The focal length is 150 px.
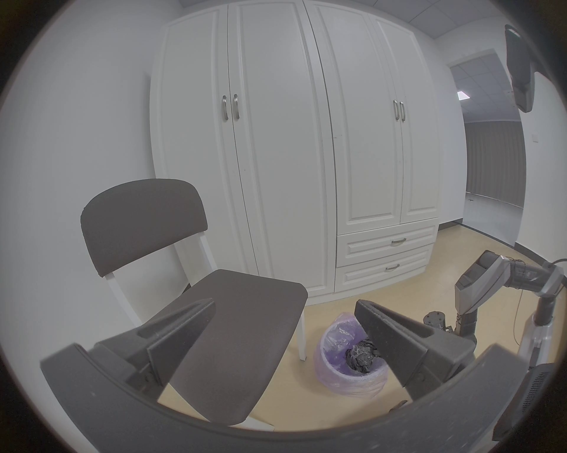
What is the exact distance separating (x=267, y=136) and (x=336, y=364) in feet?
2.825

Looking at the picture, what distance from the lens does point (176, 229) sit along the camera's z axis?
41.7 centimetres

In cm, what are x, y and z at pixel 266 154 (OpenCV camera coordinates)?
(-6.7, -29.3, 57.2)

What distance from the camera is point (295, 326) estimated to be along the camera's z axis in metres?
0.311

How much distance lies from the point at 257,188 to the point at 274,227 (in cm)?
18.1

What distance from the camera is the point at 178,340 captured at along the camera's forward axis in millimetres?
54

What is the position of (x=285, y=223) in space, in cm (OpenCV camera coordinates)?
(0.9, -1.6, 67.2)

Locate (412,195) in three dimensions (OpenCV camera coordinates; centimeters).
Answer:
(71.6, -17.5, 68.2)

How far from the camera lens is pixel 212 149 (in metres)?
0.545

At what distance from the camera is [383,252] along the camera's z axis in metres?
0.768

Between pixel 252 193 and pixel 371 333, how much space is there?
612 mm

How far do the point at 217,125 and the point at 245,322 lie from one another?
0.686m

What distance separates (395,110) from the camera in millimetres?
530

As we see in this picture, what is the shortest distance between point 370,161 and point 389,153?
4.84 inches

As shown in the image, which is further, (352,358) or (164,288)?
(164,288)

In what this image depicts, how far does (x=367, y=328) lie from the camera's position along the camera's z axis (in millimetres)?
70

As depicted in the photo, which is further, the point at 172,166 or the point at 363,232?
the point at 363,232

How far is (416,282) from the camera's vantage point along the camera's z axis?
826 millimetres

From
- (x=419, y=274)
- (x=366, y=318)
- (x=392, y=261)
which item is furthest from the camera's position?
(x=419, y=274)

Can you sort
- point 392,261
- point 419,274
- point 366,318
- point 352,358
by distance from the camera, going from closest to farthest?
point 366,318 → point 352,358 → point 392,261 → point 419,274

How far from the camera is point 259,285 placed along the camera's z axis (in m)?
0.446

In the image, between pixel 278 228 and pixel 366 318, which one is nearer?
pixel 366 318

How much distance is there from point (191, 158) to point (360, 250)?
3.001 ft
